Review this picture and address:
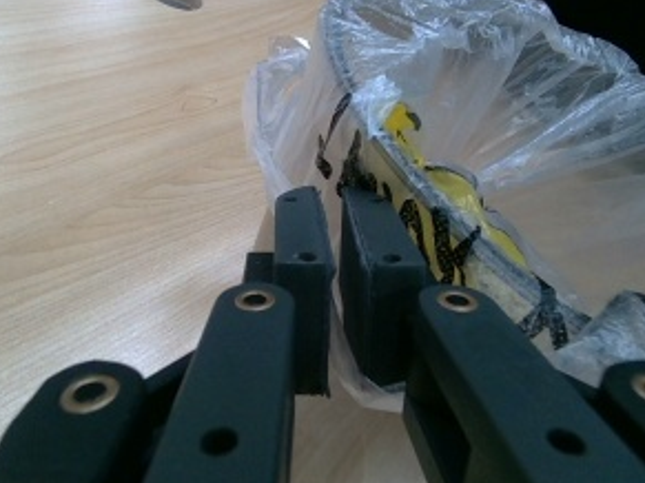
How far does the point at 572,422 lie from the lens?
55 millimetres

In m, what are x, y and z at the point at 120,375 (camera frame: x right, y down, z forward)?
(-0.026, 0.017, 0.061)

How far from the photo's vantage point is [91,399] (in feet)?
0.20

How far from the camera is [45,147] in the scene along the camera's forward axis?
0.26 metres

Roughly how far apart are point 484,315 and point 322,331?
2.7 centimetres

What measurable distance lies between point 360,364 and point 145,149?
0.802 ft

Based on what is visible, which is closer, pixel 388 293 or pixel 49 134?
pixel 388 293

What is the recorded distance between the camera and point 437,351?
0.227 feet

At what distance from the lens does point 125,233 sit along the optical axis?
246mm

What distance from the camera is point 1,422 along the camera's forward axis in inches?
6.79

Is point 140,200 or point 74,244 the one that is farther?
point 140,200

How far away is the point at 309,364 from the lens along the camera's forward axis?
86 millimetres

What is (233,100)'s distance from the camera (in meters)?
0.36

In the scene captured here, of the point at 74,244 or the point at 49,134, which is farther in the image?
the point at 49,134

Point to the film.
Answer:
(541, 145)

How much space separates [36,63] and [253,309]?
311 millimetres

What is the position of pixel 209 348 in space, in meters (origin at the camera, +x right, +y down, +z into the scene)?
(-0.015, 0.015, 0.064)

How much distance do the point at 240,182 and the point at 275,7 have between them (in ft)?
0.87
